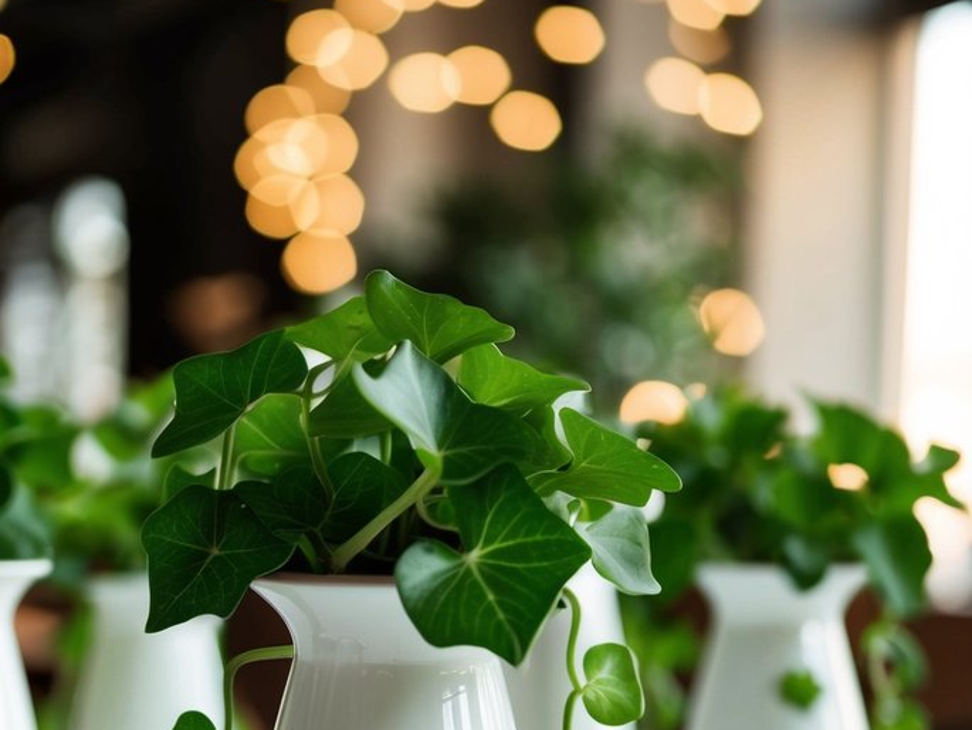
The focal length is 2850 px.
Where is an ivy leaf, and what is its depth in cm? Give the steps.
Location: (491, 568)
Edge pixels: (429, 642), (545, 509)
Size in the image = √((545 − 429)² + (642 − 509)²) = 176 px
Real size ≈ 5.2 cm
Depth = focal length × real size / size in the image = 2850 × 5.2 / 176 = 84.2 cm
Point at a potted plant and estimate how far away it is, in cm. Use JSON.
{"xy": [791, 716], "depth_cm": 135.5}
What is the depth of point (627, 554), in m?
0.90
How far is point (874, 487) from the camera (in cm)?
132.0
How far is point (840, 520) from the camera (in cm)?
133.0
